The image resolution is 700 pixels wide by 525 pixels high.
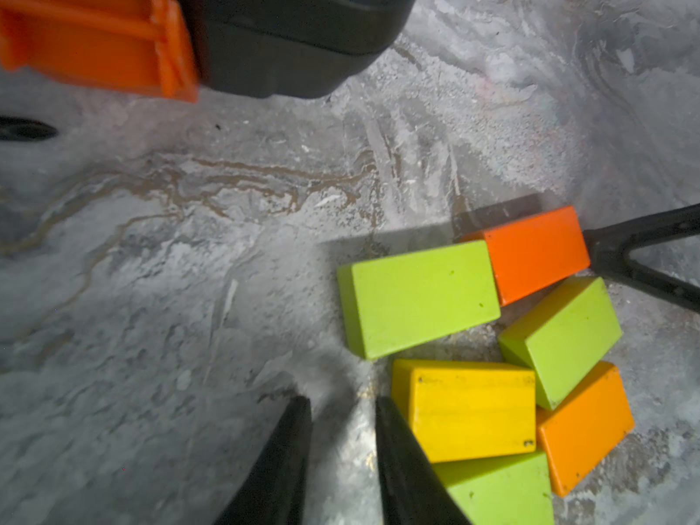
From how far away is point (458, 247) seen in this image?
0.111 metres

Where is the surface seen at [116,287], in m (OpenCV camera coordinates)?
(-0.066, 0.007, 0.081)

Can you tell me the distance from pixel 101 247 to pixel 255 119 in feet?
0.194

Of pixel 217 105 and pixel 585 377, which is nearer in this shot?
pixel 217 105

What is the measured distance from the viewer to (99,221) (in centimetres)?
8.1

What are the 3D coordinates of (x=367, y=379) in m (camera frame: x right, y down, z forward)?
(0.006, 0.038, 0.107)

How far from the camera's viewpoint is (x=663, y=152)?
0.655 ft

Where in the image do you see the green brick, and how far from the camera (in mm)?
[560, 336], 125 mm

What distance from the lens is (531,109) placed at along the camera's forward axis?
0.154 metres

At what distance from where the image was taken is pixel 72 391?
0.251ft

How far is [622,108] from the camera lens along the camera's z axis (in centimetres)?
18.7

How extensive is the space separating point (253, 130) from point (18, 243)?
69mm

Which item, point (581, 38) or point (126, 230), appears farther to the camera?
point (581, 38)

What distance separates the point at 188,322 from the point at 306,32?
8.1 centimetres

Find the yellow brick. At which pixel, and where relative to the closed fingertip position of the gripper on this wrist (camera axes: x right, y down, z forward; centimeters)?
(472, 411), offset (4.4, 0.1, 0.6)

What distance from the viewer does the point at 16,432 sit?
0.236 ft

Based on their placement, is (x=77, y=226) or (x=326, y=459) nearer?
(x=77, y=226)

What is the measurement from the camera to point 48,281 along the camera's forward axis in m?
0.076
